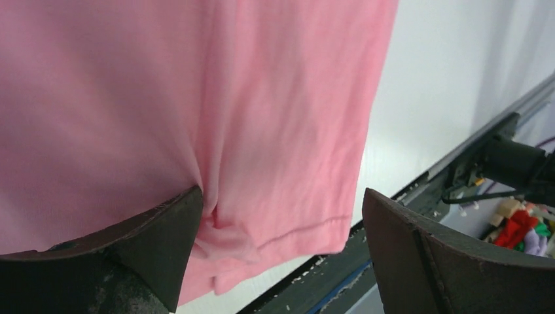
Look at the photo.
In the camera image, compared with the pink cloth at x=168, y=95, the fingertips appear lower.
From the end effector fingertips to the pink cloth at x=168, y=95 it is 0.072 meters.
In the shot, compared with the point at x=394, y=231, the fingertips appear higher.
